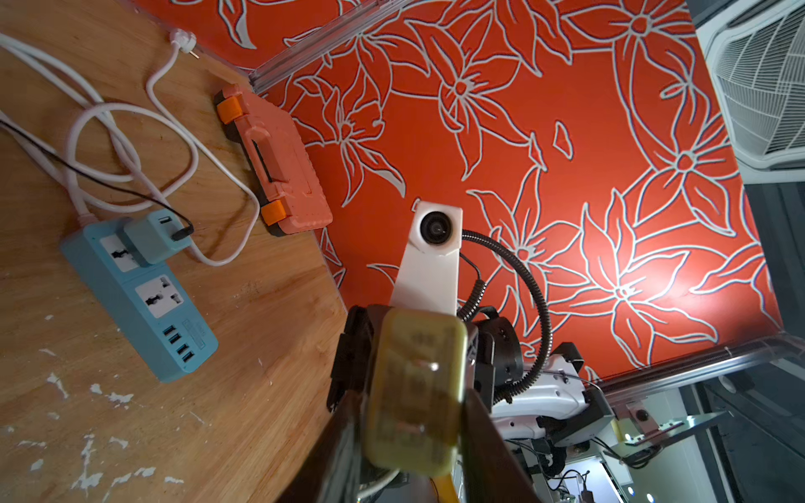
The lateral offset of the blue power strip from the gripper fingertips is 25.6 cm left.
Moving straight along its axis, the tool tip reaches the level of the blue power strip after 15.9 cm.
